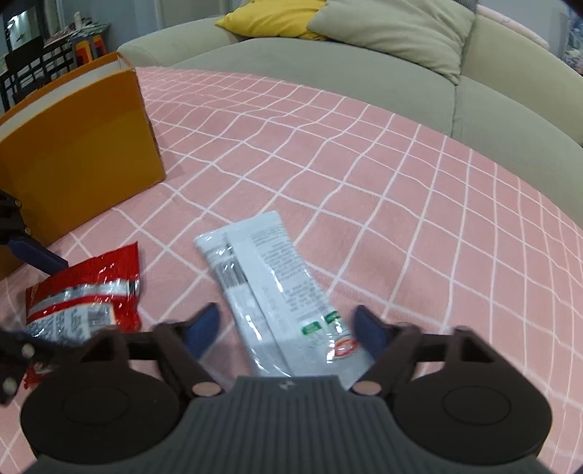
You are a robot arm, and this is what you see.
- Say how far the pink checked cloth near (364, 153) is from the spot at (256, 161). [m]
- The distance is about 0.110 m.
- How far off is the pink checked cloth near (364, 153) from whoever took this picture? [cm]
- 26.0 cm from the camera.
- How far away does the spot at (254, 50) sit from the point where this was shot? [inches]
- It's roughly 22.0 in from the lens.
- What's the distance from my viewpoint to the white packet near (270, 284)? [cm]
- The camera is 15.9 cm from the white packet near (270, 284).
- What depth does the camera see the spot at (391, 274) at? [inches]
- Approximately 6.8 in.
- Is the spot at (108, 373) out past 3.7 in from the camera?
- No
